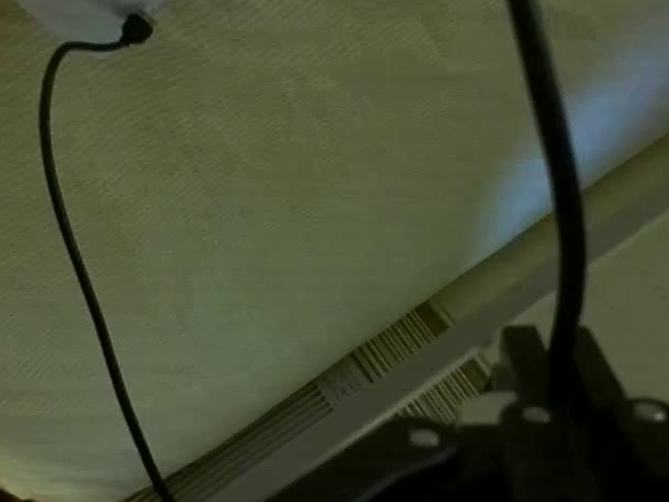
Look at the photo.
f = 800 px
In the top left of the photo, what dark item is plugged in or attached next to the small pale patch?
Cable

Give the depth of pixel (524, 481) relative to the camera. Tell me briefly.
It's about 10.0 cm away.

Estimate depth: pixel (141, 267). Tell me briefly.
It's about 85.9 cm away.

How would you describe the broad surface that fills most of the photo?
A pale, finely textured surface

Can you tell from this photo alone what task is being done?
No, it isn't clear

